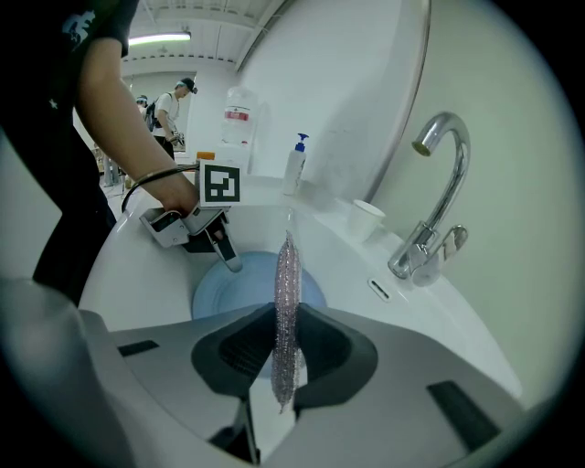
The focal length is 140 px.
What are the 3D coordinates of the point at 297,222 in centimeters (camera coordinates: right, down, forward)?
(2.2, -3.4, 38.2)

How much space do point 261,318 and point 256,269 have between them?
0.760 feet

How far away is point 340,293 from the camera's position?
27.2cm

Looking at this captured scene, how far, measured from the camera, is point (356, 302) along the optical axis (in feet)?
0.798

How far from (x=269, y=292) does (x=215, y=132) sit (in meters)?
1.304

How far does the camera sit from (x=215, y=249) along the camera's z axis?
0.691ft

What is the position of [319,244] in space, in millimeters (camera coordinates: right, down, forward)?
(71, 24, 325)

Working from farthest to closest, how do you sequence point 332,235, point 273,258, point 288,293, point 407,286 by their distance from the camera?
point 273,258 > point 332,235 > point 407,286 > point 288,293

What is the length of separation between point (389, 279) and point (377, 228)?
0.131 m

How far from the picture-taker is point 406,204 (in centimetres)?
35.2

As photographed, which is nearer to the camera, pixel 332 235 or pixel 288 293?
pixel 288 293

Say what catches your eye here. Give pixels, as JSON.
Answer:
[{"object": "silver mesh scrubber", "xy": [286, 292]}, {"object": "plate", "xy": [215, 289]}]

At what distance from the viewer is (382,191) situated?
1.356 ft

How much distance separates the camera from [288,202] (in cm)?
40.3

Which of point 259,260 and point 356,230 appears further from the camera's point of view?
point 259,260

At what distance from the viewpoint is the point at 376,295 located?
21.7 cm

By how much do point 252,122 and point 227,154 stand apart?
33.1cm

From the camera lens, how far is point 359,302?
0.238 meters
